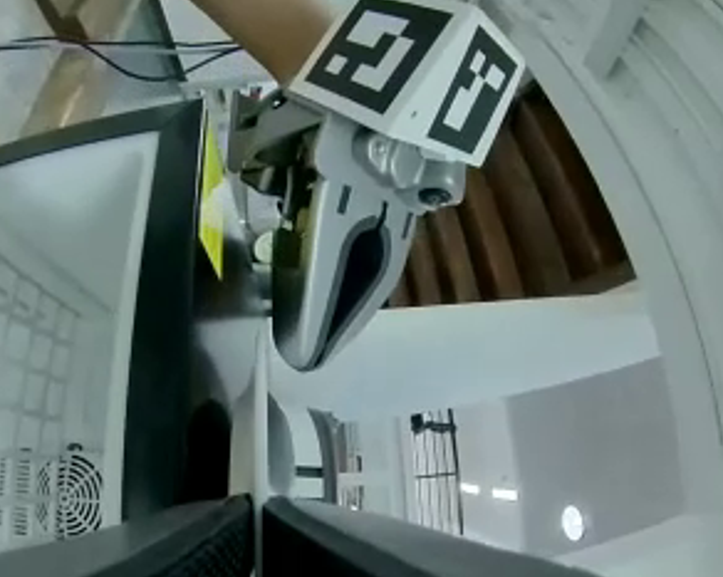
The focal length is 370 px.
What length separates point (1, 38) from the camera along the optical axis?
3.829 feet

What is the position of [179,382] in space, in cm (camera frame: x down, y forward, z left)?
(3.3, 11.7, 6.2)

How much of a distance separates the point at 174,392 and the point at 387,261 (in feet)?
0.483

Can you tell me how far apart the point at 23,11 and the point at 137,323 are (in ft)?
8.750

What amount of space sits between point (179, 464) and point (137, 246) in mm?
90

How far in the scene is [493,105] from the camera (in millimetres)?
164

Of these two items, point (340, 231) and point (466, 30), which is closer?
point (466, 30)

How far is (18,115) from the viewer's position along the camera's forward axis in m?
1.364

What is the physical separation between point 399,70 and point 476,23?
0.118 feet

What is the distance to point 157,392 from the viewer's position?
11.4 cm

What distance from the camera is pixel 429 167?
18.7 cm

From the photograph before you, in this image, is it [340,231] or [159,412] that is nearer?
[159,412]

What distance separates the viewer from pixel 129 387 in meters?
0.112

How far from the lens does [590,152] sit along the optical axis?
1.768 m

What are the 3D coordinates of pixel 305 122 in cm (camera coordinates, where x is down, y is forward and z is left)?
(-7.6, 16.3, 2.3)

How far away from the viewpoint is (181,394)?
0.116m

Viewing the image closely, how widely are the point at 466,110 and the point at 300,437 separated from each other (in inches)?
58.46

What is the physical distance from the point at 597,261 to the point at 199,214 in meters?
2.086

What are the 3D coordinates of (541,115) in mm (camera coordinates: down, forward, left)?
(-1021, 2175, -1109)

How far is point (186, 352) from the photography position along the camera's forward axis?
0.401 ft
